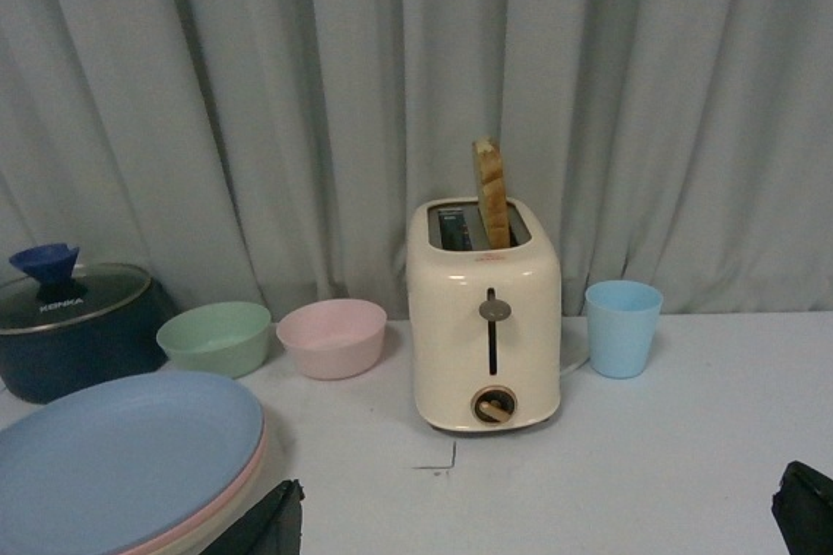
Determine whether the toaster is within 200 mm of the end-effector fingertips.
no
